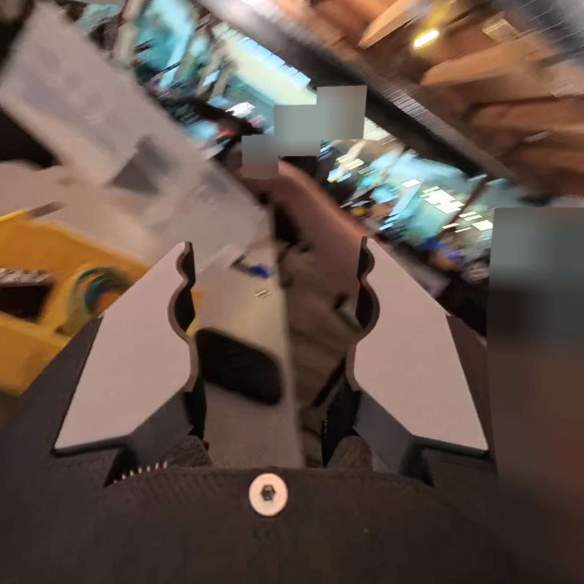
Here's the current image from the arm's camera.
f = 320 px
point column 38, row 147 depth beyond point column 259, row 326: 259 millimetres
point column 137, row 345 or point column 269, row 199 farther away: Point column 269, row 199
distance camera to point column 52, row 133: 301 millimetres
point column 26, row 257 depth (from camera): 458 millimetres
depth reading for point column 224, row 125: 493 millimetres
